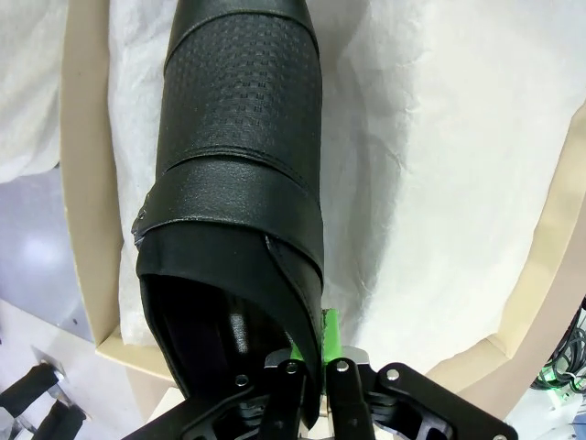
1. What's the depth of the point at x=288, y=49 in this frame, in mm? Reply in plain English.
The distance between the lens and the point at x=288, y=49 is 114 mm.
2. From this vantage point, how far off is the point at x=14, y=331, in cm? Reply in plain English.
The estimated depth of the point at x=14, y=331 from the camera is 211.2 cm.
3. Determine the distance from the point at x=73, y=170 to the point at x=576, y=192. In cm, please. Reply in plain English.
The point at x=73, y=170 and the point at x=576, y=192 are 40.9 cm apart.
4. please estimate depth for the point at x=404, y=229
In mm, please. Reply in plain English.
The point at x=404, y=229 has a depth from the camera of 169 mm.
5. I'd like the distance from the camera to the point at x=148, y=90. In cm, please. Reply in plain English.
Looking through the camera, the point at x=148, y=90 is about 18.5 cm away.
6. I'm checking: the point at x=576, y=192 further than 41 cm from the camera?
No
